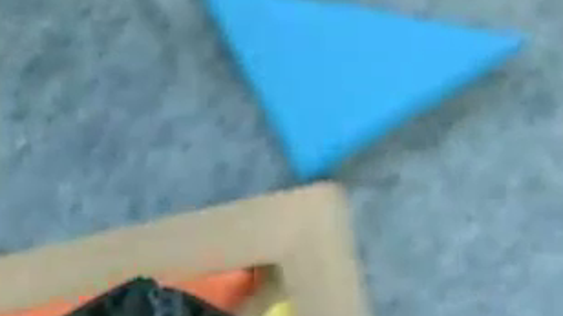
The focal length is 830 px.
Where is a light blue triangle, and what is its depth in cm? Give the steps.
Pixel: (351, 64)
Edge pixels: (334, 169), (362, 7)
Size in pixels = √((362 − 334)² + (169 − 7)²) = 164 px
True size ≈ 2.6 cm
Distance = focal length × true size ÷ size in pixels = 830 × 2.6 ÷ 164 = 13.2 cm
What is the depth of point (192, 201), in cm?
14.6
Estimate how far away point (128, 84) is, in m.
0.153
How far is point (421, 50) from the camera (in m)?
0.126
